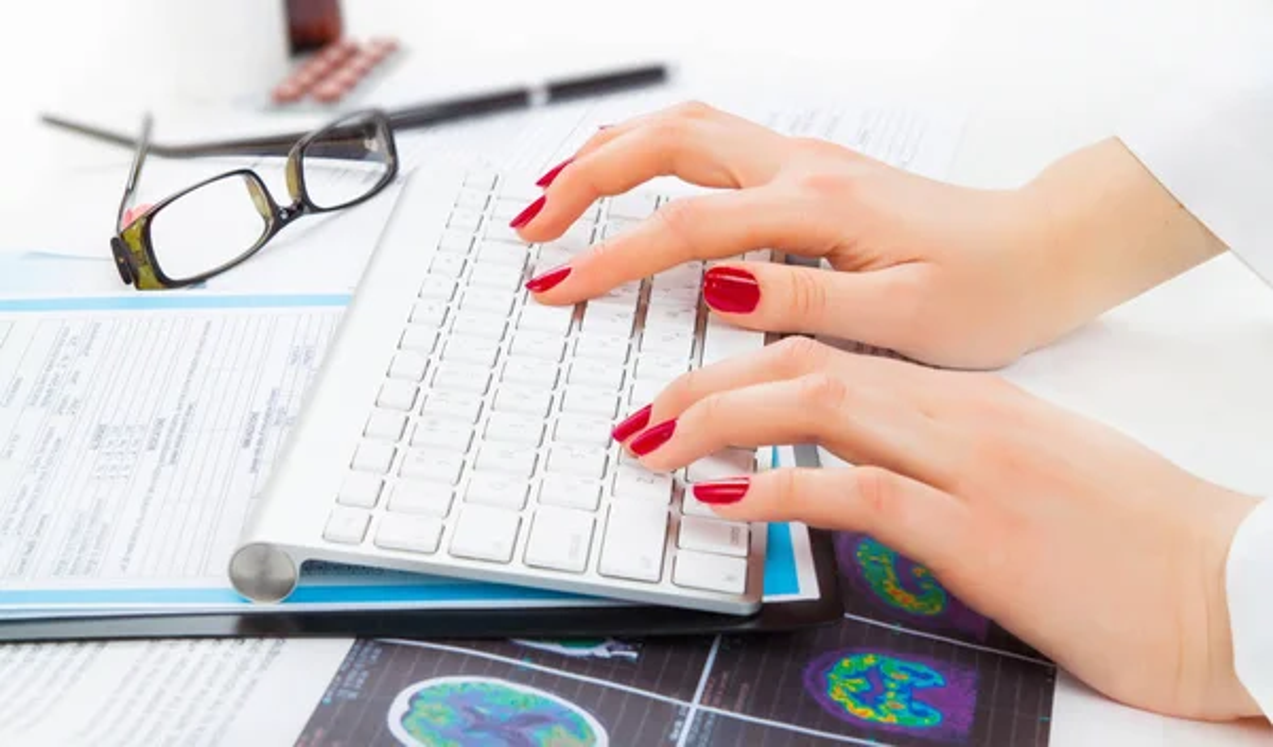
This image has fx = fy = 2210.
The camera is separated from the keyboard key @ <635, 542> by 579 millimetres.
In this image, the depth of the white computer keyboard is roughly 614 millimetres.
